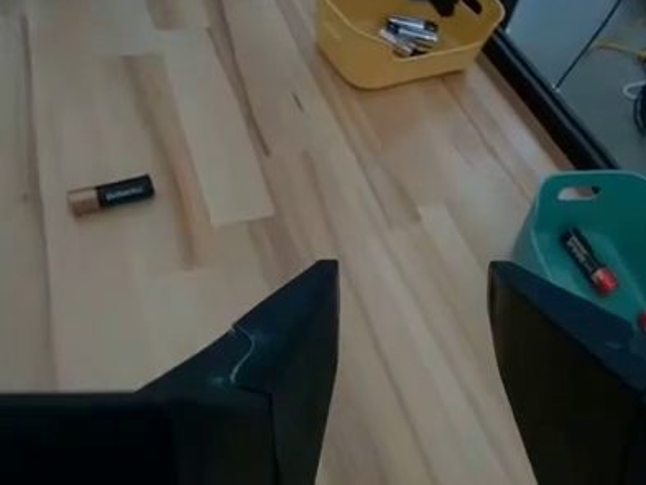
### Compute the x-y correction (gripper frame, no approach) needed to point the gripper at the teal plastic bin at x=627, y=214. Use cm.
17.4 centimeters to the right and 8.8 centimeters down.

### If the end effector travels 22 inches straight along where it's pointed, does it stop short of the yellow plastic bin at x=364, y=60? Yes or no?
No.

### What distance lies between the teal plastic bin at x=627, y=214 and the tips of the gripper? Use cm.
31.3 centimeters.

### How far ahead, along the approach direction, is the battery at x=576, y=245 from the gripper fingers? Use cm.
23.7 centimeters.

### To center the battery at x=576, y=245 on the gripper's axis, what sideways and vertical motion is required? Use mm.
139 millimeters to the right and 109 millimeters down.

